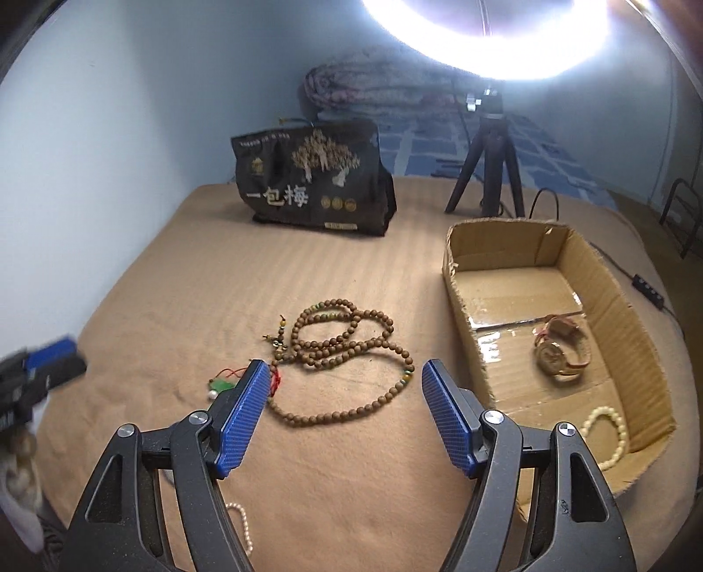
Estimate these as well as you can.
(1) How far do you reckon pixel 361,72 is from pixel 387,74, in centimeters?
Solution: 9.6 cm
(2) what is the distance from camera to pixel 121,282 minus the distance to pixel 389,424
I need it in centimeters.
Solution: 19.4 cm
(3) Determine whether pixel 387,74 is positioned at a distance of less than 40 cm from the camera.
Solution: no
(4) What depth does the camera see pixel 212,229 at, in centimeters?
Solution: 43.4 cm
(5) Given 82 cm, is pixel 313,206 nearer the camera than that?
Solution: yes
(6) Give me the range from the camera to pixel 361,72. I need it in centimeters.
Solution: 75.1 cm
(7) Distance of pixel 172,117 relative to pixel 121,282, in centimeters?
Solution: 38.4 cm
